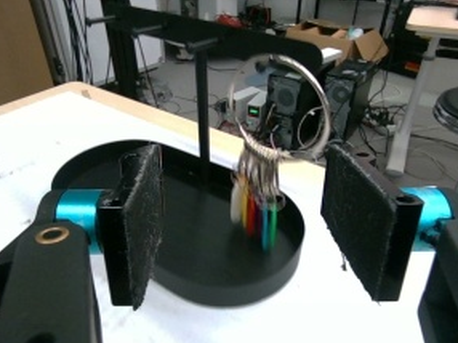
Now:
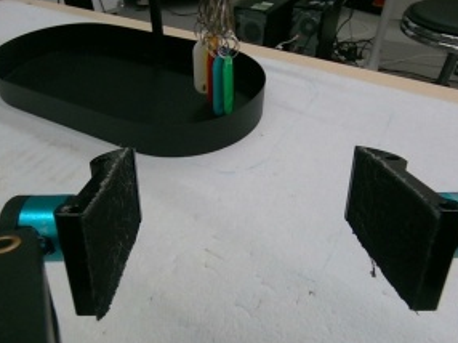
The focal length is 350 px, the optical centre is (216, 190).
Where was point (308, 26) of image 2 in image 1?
[340, 94]
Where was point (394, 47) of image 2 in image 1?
[427, 112]
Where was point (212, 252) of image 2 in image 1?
out of view
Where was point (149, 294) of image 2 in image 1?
out of view
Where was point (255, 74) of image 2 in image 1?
[293, 215]
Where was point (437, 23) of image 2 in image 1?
out of view
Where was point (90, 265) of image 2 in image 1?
on the gripper
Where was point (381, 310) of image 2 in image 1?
out of view
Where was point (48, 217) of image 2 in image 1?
on the gripper
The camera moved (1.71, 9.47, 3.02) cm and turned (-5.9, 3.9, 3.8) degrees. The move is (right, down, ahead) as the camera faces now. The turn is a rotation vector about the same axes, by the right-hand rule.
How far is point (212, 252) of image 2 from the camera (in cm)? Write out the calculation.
In image 1: out of view, so can't triangulate
Estimated depth ≈ 20.7 cm
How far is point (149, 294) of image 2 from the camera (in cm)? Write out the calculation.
In image 1: out of view, so can't triangulate
Estimated depth ≈ 18.8 cm
